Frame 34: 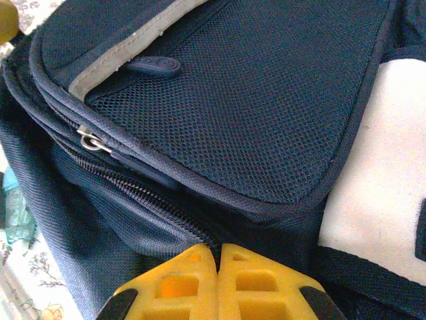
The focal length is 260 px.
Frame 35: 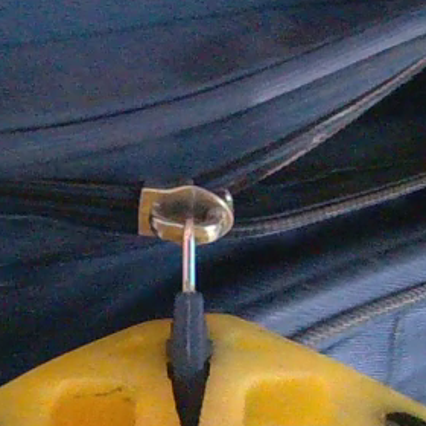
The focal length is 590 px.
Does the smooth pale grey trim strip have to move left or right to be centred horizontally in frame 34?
Right
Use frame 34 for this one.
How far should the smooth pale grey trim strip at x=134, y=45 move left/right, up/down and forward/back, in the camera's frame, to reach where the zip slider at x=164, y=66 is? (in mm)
14 mm to the right, 11 mm down, 3 mm back
